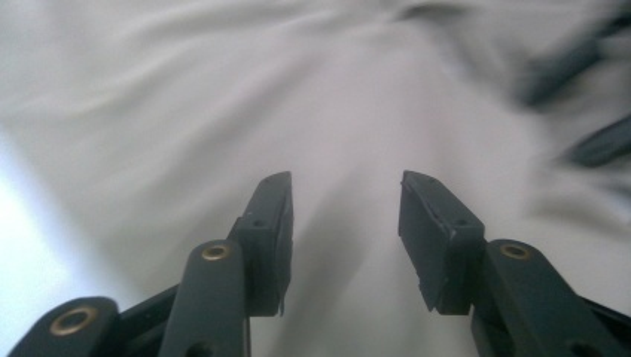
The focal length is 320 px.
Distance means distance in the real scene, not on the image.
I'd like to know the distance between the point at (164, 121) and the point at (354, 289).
That's roughly 12.1 cm.
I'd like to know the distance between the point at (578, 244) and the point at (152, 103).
That's roughly 20.6 cm.
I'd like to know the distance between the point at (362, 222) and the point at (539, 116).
That's roughly 11.1 cm.
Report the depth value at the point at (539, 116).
Close to 16.5 cm.
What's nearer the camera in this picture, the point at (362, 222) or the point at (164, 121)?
Should be the point at (362, 222).
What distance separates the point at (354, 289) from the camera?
Looks like 12.5 cm.
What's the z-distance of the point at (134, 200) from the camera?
The camera is 14.1 cm from the point at (134, 200).
